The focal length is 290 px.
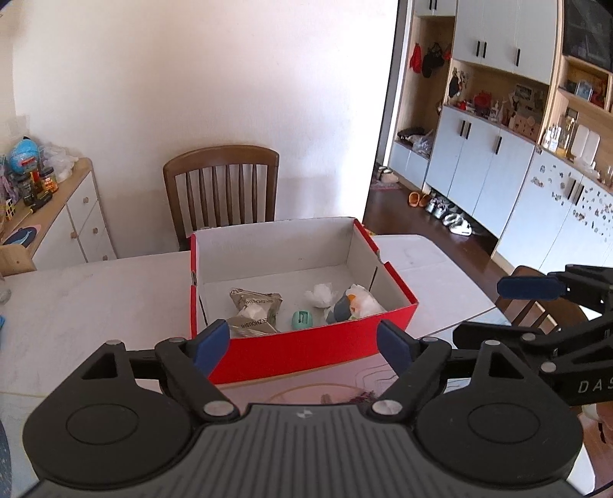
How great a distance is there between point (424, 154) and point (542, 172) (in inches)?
51.33

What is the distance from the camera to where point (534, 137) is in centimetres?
146.0

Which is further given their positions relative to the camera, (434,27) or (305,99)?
(434,27)

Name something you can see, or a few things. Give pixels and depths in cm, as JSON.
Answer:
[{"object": "white sideboard", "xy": [68, 214], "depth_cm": 68.2}, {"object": "placemat", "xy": [306, 391], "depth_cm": 35.5}, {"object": "wooden chair", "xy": [220, 155], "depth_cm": 102.6}, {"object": "white paper wad", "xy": [322, 295], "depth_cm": 46.1}]

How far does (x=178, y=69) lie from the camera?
81.3 cm

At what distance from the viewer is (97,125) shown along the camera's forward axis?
80.6 centimetres

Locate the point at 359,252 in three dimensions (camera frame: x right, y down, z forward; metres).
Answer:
(0.099, -0.006, 0.498)

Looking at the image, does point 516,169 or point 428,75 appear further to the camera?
point 428,75

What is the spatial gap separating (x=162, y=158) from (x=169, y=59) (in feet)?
1.330

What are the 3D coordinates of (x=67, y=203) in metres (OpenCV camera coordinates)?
(-0.755, -0.169, 0.679)

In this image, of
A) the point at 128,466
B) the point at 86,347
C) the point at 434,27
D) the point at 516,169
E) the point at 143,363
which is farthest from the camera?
the point at 434,27

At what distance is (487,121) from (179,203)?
221.9cm

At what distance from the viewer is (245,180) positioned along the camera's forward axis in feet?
3.746

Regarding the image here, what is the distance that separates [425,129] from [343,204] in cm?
209.3

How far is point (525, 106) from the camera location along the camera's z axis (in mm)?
1547

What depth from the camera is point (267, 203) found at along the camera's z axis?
119.1 centimetres

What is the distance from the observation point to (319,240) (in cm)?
51.0

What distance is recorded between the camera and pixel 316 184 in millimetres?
1335
